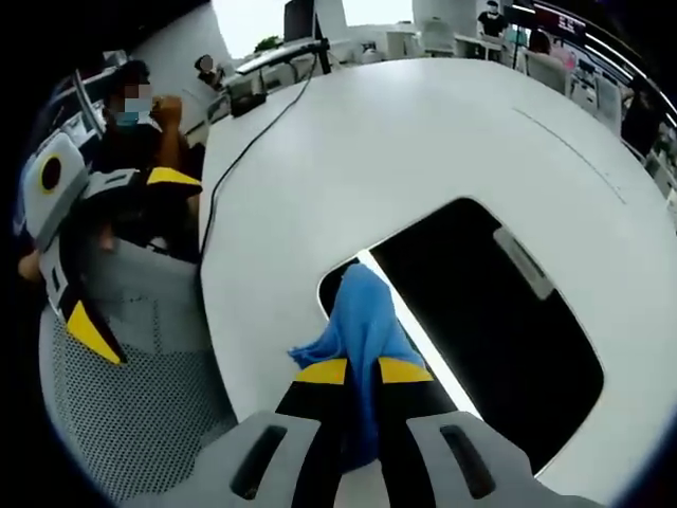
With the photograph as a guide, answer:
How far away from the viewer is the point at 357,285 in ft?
0.384

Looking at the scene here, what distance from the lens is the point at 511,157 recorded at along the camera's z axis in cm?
19.6

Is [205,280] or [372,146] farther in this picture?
[372,146]

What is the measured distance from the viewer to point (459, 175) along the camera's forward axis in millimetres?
189

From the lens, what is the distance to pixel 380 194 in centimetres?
19.0

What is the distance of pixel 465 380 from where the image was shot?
0.344ft

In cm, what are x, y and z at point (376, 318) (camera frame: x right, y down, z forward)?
(1.2, 2.9, 10.8)

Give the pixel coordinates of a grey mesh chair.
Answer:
(138, 392)

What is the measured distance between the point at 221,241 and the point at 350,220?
0.429 ft

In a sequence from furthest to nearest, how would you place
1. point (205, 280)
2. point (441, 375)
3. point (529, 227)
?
point (205, 280), point (529, 227), point (441, 375)

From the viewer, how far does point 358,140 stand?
24.1 centimetres

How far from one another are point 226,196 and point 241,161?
7.4cm

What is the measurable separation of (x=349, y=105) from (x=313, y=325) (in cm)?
34.1

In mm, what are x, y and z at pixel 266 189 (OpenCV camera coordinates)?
(-92, -74, 221)

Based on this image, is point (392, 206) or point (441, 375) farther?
point (392, 206)

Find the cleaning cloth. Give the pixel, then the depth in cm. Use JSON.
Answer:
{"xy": [362, 319], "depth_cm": 10.9}

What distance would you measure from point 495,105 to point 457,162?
0.255 m

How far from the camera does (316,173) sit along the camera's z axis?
0.719ft

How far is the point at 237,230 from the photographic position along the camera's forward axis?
0.653 ft

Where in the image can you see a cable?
(246, 148)
